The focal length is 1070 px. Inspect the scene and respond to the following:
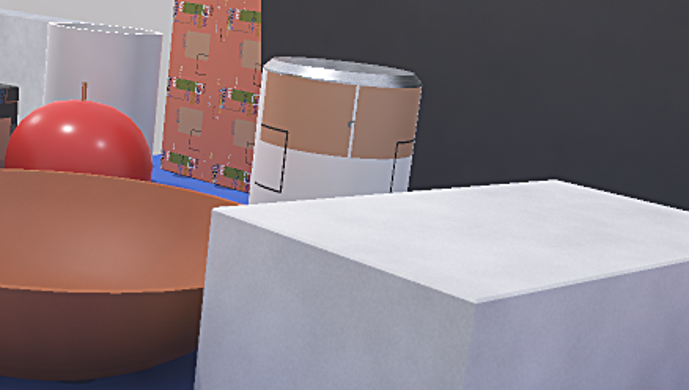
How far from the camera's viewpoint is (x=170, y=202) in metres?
0.481

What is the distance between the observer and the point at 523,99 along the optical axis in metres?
0.561

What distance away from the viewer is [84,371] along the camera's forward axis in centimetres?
34.9

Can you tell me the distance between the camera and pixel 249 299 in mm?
315

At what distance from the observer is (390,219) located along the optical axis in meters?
0.340

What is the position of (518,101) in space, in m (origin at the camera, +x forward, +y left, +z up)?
(0.562, -0.088, 0.048)

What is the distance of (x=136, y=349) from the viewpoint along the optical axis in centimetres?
34.2

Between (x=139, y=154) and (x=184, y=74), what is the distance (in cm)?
22.4

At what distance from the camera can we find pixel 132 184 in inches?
19.16

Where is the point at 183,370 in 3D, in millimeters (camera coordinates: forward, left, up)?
(396, 60, -66)

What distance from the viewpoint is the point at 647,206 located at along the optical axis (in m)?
0.422

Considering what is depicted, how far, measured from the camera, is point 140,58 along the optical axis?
2.071ft

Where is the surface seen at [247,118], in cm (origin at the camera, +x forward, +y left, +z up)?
(73.3, 6.6, 5.2)
